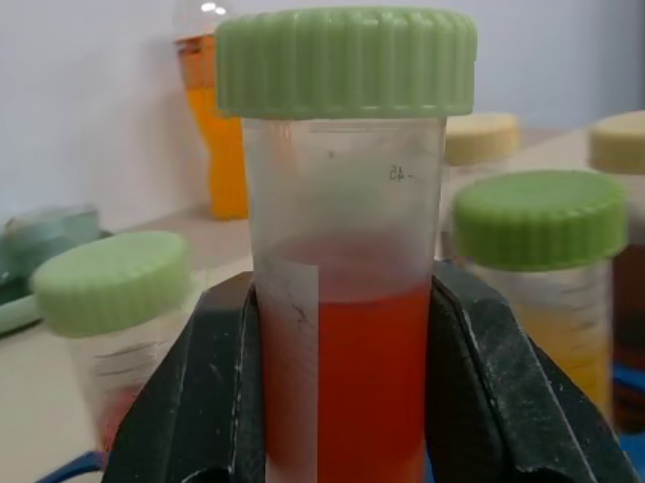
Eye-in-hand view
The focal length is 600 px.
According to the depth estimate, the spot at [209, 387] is 0.07 m from the camera.
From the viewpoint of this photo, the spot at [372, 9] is 0.06 m away.
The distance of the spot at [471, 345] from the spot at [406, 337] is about 0.01 m.
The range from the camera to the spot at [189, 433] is 0.06 m.
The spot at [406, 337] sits 0.08 m from the camera.
